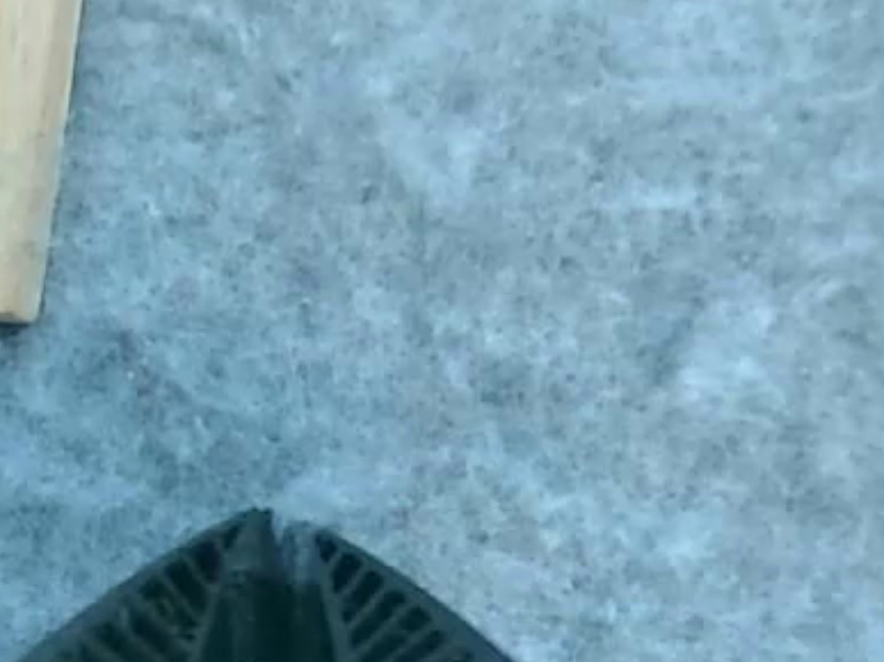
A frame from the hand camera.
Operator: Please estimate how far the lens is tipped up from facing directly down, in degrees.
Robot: 9
